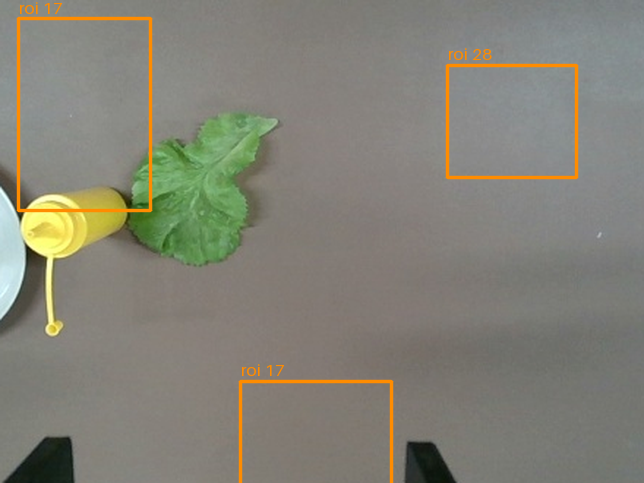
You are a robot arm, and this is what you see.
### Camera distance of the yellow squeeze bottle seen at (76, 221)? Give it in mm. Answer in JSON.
{"estimate_mm": 404}

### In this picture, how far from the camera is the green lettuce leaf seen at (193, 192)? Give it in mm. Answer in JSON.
{"estimate_mm": 528}

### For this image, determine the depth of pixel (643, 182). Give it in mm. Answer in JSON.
{"estimate_mm": 580}

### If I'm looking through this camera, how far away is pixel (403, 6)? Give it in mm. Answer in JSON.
{"estimate_mm": 536}

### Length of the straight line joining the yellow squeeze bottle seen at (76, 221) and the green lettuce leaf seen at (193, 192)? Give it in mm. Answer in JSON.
{"estimate_mm": 141}

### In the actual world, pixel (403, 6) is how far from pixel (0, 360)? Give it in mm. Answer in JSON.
{"estimate_mm": 529}

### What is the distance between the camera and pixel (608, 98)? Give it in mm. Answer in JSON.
{"estimate_mm": 565}

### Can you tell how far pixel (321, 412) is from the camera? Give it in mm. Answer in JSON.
{"estimate_mm": 589}

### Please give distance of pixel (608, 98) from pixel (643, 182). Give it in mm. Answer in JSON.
{"estimate_mm": 91}

